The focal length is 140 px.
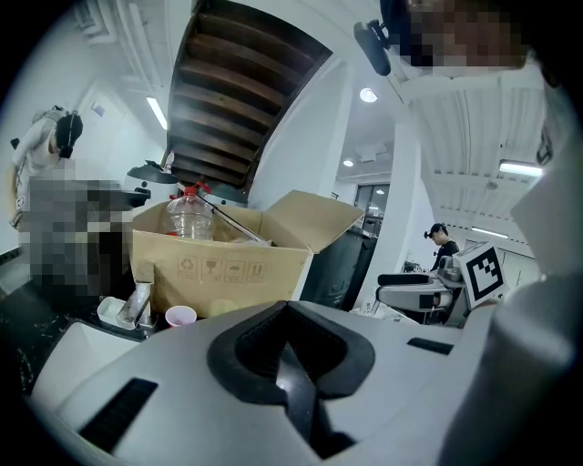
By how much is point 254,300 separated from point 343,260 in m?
0.803

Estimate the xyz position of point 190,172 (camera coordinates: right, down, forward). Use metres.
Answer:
(-1.579, -0.954, 1.787)

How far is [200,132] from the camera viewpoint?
136.9 centimetres

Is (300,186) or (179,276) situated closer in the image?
(179,276)

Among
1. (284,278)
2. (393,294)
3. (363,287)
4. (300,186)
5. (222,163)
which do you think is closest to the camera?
(393,294)

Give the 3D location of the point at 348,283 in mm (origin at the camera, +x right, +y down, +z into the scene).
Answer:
(509, 452, 1129)

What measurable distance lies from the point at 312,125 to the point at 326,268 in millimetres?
1120

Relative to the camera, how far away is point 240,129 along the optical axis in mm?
1413

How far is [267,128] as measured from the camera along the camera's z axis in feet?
4.671

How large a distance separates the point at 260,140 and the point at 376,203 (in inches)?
229.93

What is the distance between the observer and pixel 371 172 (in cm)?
528.7

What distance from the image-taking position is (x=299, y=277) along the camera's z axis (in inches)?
18.03

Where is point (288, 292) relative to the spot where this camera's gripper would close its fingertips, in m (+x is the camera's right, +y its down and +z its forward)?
(-0.018, 0.159, 0.354)

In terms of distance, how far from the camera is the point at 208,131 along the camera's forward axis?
1.385 meters

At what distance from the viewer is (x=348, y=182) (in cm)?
604.2

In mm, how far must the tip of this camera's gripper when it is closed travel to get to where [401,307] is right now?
151

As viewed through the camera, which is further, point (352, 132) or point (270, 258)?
point (352, 132)

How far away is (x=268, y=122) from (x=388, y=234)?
176.6cm

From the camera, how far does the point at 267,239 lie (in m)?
0.801

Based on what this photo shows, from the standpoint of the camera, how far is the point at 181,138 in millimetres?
1317

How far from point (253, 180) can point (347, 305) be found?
7.800 ft

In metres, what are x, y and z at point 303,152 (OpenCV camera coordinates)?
(0.098, -0.620, 0.968)

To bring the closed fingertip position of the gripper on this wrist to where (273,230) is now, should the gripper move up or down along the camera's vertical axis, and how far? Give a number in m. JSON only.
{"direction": "up", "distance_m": 0.064}

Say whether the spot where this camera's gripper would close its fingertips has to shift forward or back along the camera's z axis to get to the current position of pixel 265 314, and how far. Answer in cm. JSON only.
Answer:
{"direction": "back", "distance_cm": 2.5}

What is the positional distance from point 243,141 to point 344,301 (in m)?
2.269

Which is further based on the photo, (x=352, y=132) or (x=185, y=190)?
(x=352, y=132)

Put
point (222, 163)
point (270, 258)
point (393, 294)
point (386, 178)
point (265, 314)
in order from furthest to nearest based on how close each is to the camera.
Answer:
point (386, 178), point (222, 163), point (270, 258), point (393, 294), point (265, 314)
